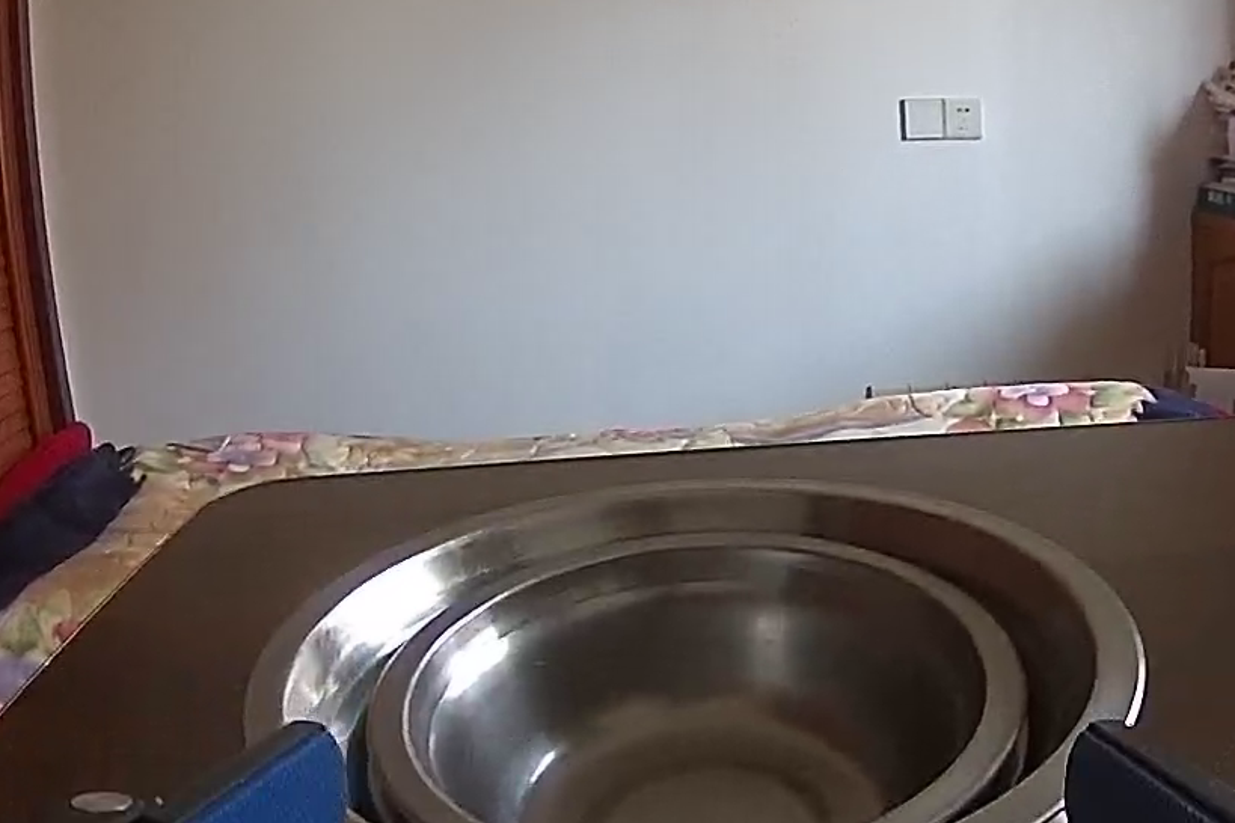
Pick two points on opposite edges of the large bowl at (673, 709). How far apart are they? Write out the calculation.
Physical span ≈ 13.0 cm
Opposite edges: (367, 749), (1018, 663)
Apparent span = √((1018 - 367)² + (749 - 663)²) = 657 px
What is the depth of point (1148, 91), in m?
2.241
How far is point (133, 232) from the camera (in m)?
2.126
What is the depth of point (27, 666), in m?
0.808
